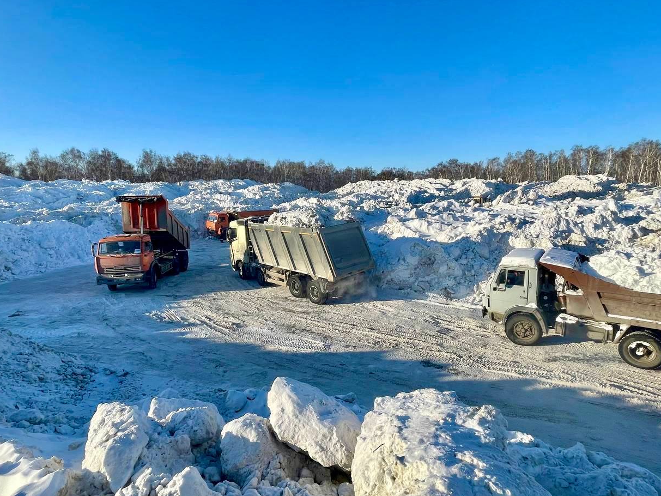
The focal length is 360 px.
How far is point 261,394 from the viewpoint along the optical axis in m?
5.75

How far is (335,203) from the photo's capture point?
3000 cm

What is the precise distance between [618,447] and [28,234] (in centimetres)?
2517

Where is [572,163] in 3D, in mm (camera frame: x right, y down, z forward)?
(43800, -15228, 66370)

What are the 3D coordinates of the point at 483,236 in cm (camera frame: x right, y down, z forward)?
(585, -42, 1394)

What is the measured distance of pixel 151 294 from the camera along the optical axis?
1352 cm

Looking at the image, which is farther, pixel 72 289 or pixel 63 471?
pixel 72 289

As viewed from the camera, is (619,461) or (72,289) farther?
(72,289)

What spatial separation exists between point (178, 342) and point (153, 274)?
5888 millimetres

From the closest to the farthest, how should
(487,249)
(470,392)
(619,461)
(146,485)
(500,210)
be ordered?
(146,485), (619,461), (470,392), (487,249), (500,210)

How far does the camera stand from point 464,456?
2918 mm

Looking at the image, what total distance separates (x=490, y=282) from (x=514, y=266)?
719mm

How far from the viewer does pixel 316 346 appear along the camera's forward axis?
887 cm

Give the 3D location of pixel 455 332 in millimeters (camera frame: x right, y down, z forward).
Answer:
(3218, 2181, 9347)

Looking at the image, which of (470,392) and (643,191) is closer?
(470,392)

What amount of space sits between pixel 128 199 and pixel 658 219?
22993mm

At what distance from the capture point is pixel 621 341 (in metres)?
7.47

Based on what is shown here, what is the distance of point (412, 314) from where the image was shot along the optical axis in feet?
35.0

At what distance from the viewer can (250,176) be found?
75236 millimetres

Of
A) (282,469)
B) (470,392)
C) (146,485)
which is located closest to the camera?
(146,485)

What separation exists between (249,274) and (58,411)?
31.8 feet

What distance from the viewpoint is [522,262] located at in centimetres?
857

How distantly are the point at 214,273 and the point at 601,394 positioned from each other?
14308mm
